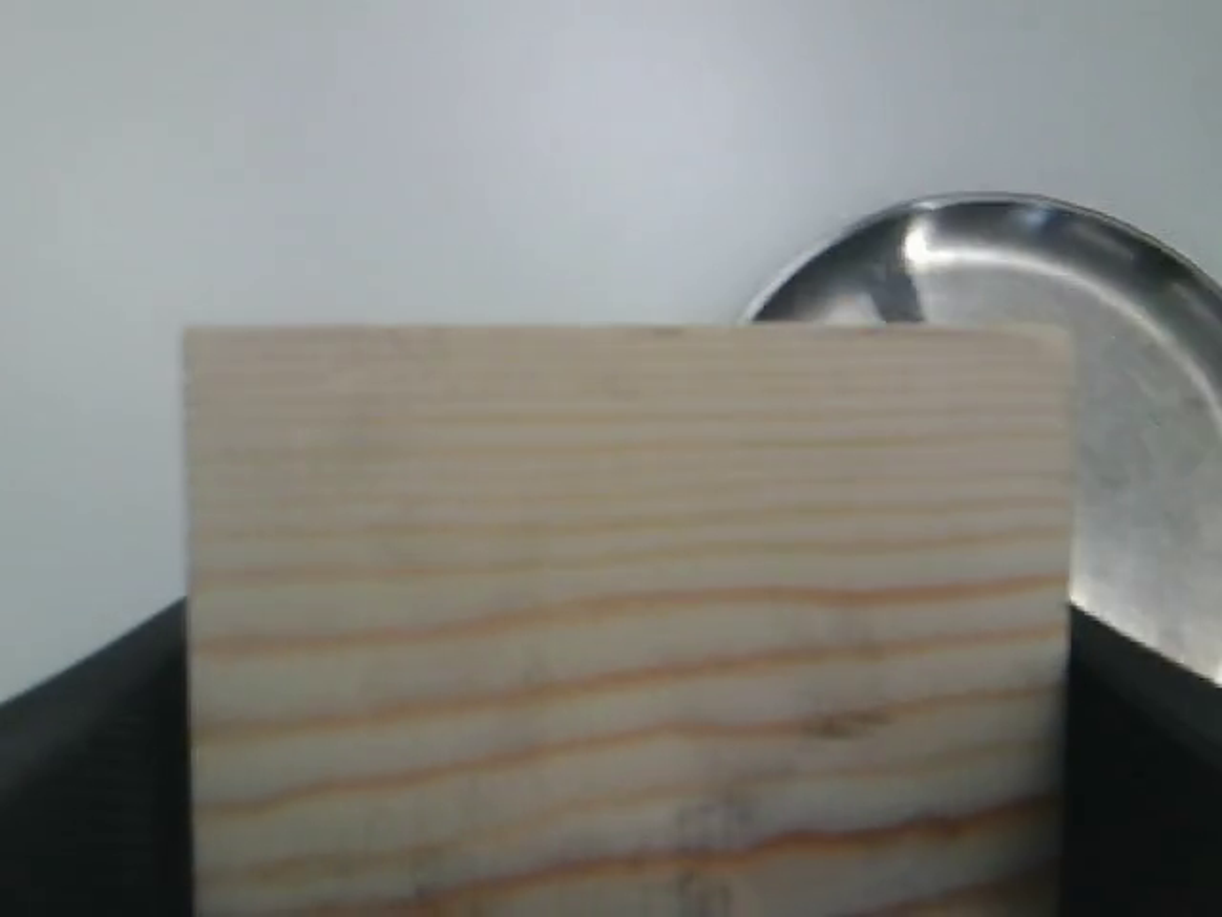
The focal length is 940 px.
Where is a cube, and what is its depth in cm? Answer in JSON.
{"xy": [631, 612], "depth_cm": 7.9}
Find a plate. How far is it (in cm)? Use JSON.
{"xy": [1127, 402], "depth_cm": 38.7}
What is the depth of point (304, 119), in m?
0.375
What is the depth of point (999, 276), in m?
0.394
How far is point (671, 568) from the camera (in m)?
0.080
